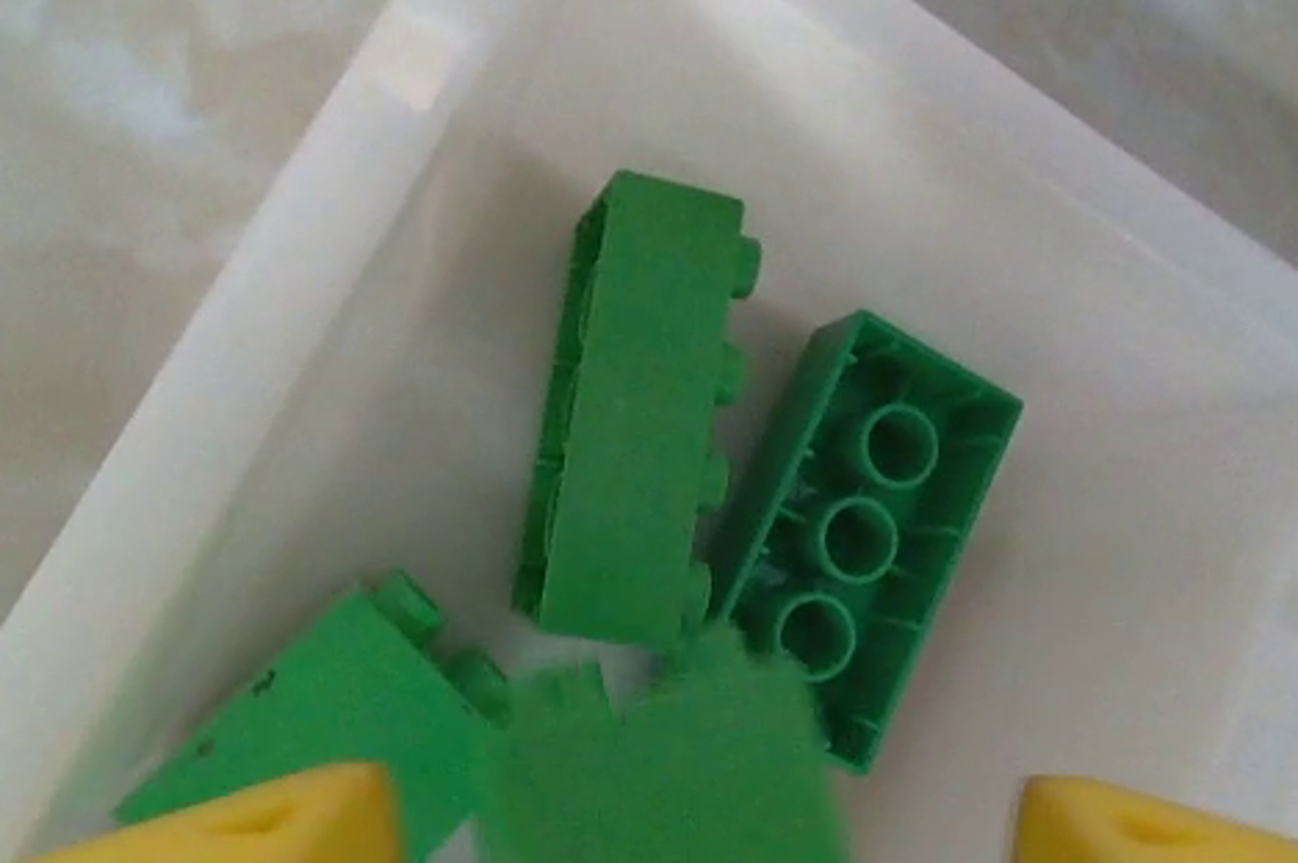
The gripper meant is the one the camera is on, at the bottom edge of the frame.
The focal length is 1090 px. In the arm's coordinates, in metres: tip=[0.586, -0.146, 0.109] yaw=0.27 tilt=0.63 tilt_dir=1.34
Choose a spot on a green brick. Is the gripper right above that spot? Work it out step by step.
Green brick: at (643, 377)
Going straight down, the gripper lands at: (527, 687)
Offset right in the picture ≈ 0.008 m
Offset up in the picture ≈ 0.045 m
Picture right, in the arm's axes = (cos(yaw), sin(yaw)) = (cos(0.27), sin(0.27)) = (0.964, 0.267)
Picture up, in the arm's axes = (-sin(yaw), cos(yaw)) = (-0.267, 0.964)
Move = offset right × picture right + offset up × picture up = 0.008 × (0.964, 0.267) + 0.045 × (-0.267, 0.964) = (-0.004, 0.046) m
New position = tip + move = (0.586, -0.146) + (-0.004, 0.046) = (0.582, -0.100) m
Distance to move = √((-0.004)² + 0.046²) = 0.046 m
Lined up (within 0.02 m)? 0.046 ≥ 0.02, so no
